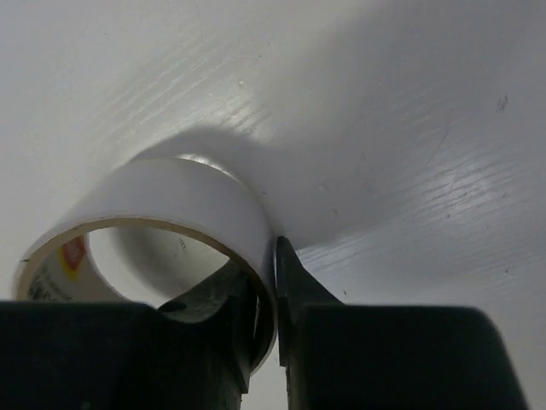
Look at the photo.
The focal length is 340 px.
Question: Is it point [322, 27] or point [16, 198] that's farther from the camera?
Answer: point [16, 198]

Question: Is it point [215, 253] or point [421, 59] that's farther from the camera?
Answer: point [215, 253]

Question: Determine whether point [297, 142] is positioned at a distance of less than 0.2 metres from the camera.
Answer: yes

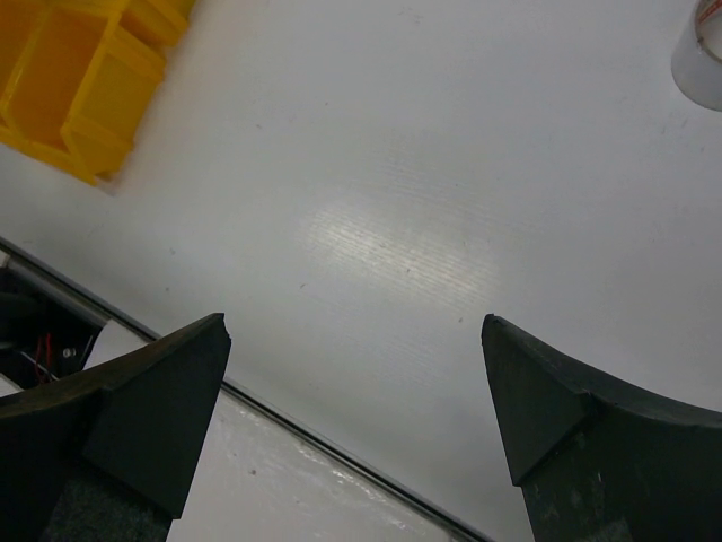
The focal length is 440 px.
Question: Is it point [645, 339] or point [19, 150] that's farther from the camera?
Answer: point [19, 150]

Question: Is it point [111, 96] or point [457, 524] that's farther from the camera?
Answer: point [111, 96]

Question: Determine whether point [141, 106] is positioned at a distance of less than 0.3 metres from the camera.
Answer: no

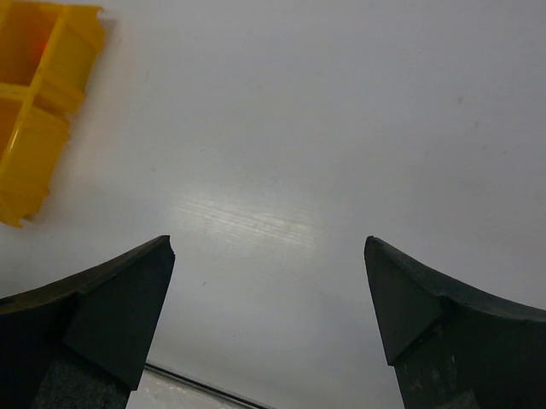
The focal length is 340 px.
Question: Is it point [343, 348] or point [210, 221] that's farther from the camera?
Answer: point [210, 221]

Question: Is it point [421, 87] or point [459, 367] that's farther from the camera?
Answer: point [421, 87]

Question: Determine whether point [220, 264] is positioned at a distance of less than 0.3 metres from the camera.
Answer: no

